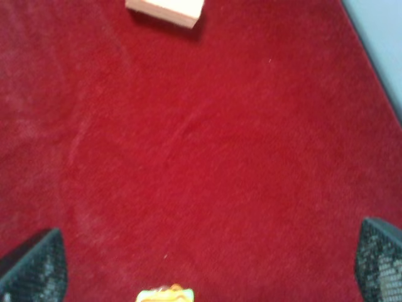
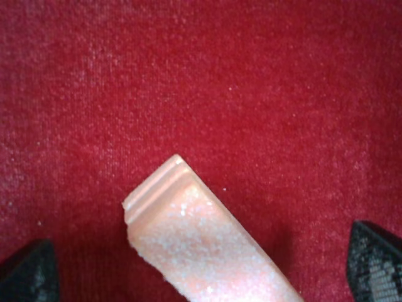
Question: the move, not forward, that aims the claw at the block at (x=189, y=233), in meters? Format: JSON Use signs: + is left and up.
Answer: {"left_m": 0.008, "up_m": 0.009}

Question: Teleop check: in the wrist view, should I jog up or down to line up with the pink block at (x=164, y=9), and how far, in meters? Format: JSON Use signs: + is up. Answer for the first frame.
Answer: {"up_m": 0.063}

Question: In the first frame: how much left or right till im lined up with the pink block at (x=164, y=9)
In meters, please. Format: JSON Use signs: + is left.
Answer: {"left_m": 0.035}

